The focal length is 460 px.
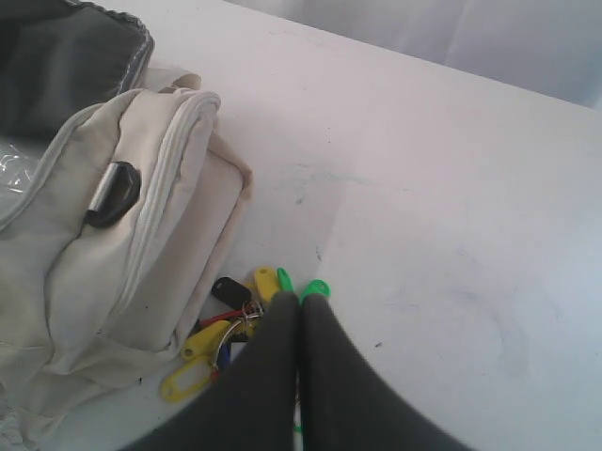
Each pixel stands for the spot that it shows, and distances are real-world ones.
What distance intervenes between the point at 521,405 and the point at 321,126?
0.359 meters

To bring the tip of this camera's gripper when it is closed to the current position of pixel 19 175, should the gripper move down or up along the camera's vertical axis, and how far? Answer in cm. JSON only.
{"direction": "up", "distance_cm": 5.7}

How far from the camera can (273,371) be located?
0.262 feet

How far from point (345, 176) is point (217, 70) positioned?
0.771ft

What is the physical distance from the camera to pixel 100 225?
1.009 ft

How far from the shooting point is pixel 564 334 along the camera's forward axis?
439mm

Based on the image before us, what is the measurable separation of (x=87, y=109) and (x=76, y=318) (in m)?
0.145

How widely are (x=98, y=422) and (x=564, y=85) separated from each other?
0.737m

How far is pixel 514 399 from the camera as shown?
15.77 inches

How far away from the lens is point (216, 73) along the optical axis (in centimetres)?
61.6

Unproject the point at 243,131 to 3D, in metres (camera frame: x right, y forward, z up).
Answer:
(-0.069, 0.560, 0.089)

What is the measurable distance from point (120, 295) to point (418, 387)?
10.16 inches

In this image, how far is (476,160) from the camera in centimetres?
56.0

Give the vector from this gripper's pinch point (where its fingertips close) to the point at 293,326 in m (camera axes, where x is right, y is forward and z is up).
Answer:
(-0.001, -0.023, 0.006)

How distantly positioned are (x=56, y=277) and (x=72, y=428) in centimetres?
15.2

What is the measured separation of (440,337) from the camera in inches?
16.86

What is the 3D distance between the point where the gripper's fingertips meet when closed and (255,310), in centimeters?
30.1

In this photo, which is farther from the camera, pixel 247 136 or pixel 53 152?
pixel 247 136

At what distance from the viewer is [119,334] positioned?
382 mm

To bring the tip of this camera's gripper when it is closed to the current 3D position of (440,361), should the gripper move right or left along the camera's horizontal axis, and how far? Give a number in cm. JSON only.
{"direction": "right", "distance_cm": 12.6}

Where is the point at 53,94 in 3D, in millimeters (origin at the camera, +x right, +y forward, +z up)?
(-210, 398, 94)

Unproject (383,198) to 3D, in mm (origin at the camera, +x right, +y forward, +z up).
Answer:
(93, 516, 7)

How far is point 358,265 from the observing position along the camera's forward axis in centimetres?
46.6

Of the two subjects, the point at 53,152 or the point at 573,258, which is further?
the point at 573,258
